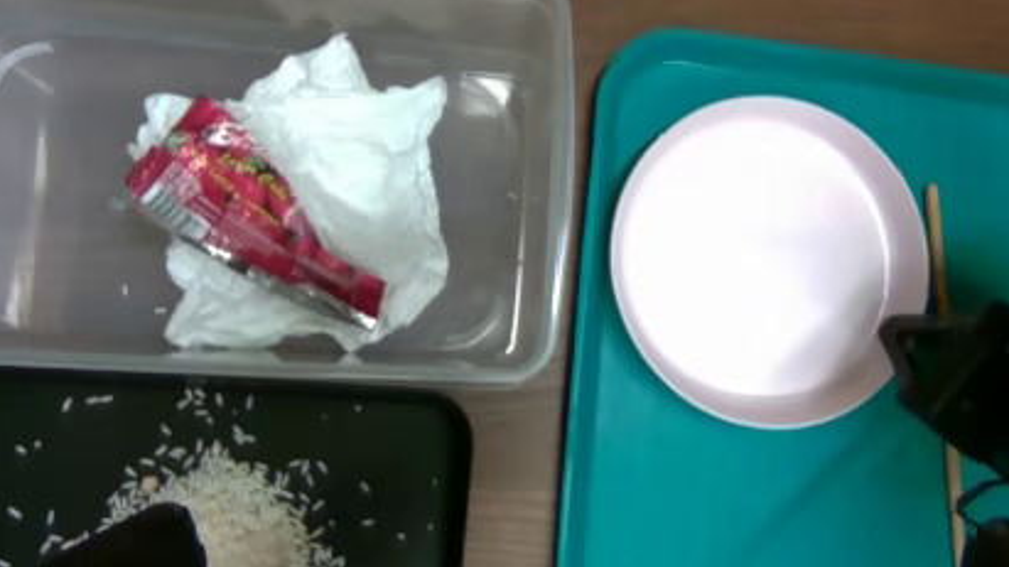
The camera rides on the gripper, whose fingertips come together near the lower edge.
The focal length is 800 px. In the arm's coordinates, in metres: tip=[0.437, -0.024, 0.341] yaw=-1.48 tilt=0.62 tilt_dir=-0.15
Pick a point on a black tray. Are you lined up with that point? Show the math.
Black tray: pixel (391, 435)
Going straight down, the gripper lands at: (473, 419)
Error right in the image ~ -0.043 m
Error up in the image ~ -0.009 m
Image right, in the arm's axes = (cos(yaw), sin(yaw)) = (cos(-1.48), sin(-1.48)) = (0.091, -0.996)
Image up, in the arm's axes = (-sin(yaw), cos(yaw)) = (0.996, 0.091)
Move = error right * image right + error up * image up = -0.043 * (0.091, -0.996) + (-0.009) * (0.996, 0.091) = (-0.013, 0.042) m
New position = tip + move = (0.437, -0.024) + (-0.013, 0.042) = (0.424, 0.018) m
Distance to move = sqrt((-0.013)**2 + 0.042**2) = 0.044 m
Lined up (within 0.02 m)? 0.044 >= 0.02, so no
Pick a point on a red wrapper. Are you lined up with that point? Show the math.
Red wrapper: pixel (204, 182)
Going straight down, the gripper lands at: (473, 419)
Error right in the image ~ -0.131 m
Error up in the image ~ 0.112 m
Image right, in the arm's axes = (cos(yaw), sin(yaw)) = (cos(-1.48), sin(-1.48)) = (0.091, -0.996)
Image up, in the arm's axes = (-sin(yaw), cos(yaw)) = (0.996, 0.091)
Move = error right * image right + error up * image up = -0.131 * (0.091, -0.996) + 0.112 * (0.996, 0.091) = (0.100, 0.141) m
New position = tip + move = (0.437, -0.024) + (0.100, 0.141) = (0.537, 0.117) m
Distance to move = sqrt(0.100**2 + 0.141**2) = 0.173 m
Lined up (within 0.02 m)? 0.173 >= 0.02, so no
